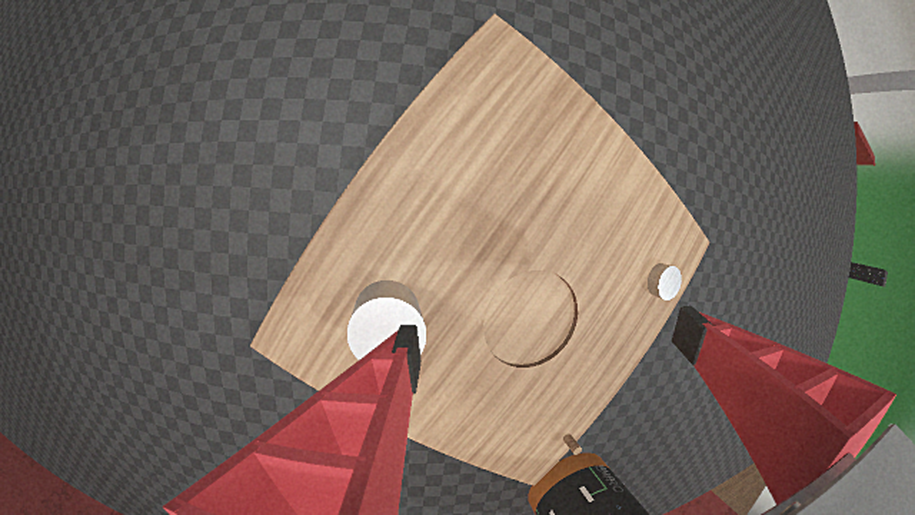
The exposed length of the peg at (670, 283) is 1.0 cm.
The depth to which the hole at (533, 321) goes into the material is 0.4 cm.
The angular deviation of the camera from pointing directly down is 14 deg.
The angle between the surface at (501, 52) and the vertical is 90 deg.
